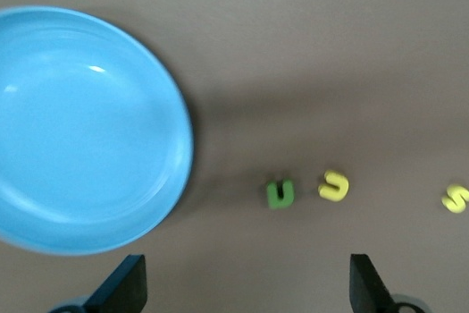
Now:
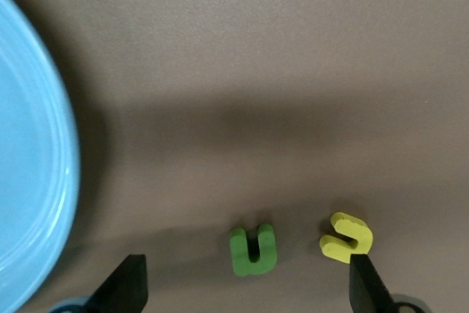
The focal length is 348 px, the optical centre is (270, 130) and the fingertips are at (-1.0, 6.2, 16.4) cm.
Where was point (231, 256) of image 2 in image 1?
[267, 197]
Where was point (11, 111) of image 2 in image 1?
[149, 109]
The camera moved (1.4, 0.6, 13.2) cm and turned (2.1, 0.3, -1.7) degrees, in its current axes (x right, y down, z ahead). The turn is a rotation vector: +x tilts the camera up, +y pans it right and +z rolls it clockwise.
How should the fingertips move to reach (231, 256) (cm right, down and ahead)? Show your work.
Same point in image 1: (267, 197)
Lens distortion: small
With the camera's turn undone = (267, 197) rotated by (-2.1, -0.3, 1.7) degrees = (263, 210)
Parallax in y = 210 − 256 = -46 px
Pixels from centre = 210 − 130 = 80 px
Depth = (focal length × move down − pixels from centre × move ahead) / parallax = (348 × 0.6 − 80 × 13.2) / (-46) = (208.8 − 1056) / (-46) = -847.2 / (-46) = 18.4 cm
Right of the camera = (x − centre x) × depth / focal length = (231 − 270) × 18.4 / 348 = -2.1 cm
Down from the camera = (y − centre y) × depth / focal length = (256 − 130) × 18.4 / 348 = 6.7 cm
From the fingertips = (right, down, depth) − fingertips = (-2.1, 6.7, 18.4) − (-1.0, 6.2, 16.4) = (-1.1, 0.5, 2.0) cm
Between the fingers? no
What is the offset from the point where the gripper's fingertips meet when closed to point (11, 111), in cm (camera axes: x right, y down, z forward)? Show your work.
Same point in image 1: (149, 109)
Lens distortion: small
With the camera's turn undone = (149, 109) rotated by (-2.1, -0.3, 1.7) degrees = (148, 118)
Parallax in x = 148 − 11 = 137 px
Pixels from centre = 148 − 270 = -122 px
Depth = (focal length × move right − pixels from centre × move ahead) / parallax = (348 × 1.4 − (-122) × 13.2) / 137 = (487.2 − (-1610.4)) / 137 = 2097.6 / 137 = 15.3 cm
Right of the camera ≈ -11.6 cm
Down from the camera ≈ -0.9 cm
From the fingertips = (right, down, depth) − fingertips = (-11.6, -0.9, 15.3) − (-1.0, 6.2, 16.4) = (-10.6, -7.1, -1.1) cm
Between the fingers? no
